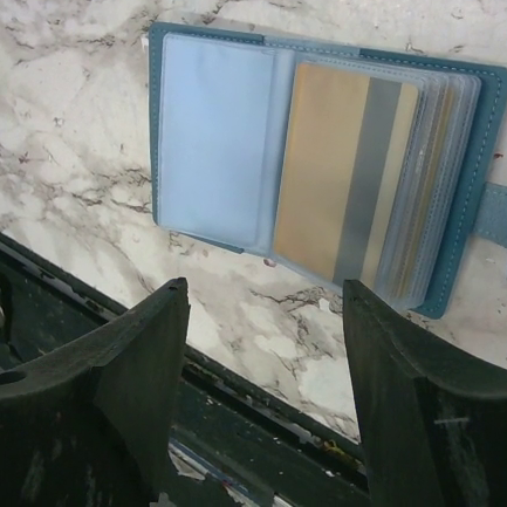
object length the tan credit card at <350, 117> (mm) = 85
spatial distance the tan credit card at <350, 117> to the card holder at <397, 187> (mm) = 32
